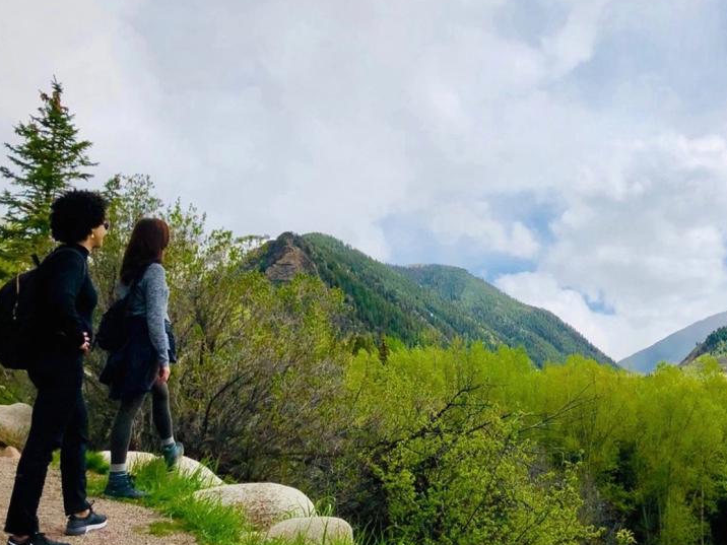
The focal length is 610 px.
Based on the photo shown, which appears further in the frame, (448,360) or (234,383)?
(448,360)

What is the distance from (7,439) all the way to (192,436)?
2.04m

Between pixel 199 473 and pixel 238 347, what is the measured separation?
2.66 m

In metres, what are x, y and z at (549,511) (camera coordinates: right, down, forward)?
(2.42, 3.10, 7.82)

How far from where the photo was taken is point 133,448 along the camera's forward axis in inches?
290

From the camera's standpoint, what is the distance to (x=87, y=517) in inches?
147

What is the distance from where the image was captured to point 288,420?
809 centimetres

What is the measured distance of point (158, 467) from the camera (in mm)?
5207

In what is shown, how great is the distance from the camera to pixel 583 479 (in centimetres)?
2572

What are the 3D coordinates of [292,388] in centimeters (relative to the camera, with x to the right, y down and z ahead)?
(-94, 155, 812)

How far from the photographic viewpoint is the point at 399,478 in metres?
7.67

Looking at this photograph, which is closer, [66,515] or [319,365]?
[66,515]

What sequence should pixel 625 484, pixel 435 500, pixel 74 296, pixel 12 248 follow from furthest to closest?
pixel 625 484 > pixel 12 248 > pixel 435 500 > pixel 74 296

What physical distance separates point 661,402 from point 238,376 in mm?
28062

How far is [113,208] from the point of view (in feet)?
26.1

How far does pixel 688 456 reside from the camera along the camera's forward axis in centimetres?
2861

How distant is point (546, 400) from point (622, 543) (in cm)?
2459

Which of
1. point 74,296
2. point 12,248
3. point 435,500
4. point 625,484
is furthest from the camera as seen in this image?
point 625,484

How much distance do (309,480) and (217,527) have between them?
13.1 ft

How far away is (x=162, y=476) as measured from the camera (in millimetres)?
5108

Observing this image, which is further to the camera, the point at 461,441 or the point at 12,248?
the point at 12,248

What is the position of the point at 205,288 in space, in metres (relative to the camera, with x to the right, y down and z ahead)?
(-2.06, 0.22, 7.98)

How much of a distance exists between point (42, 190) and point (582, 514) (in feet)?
75.3
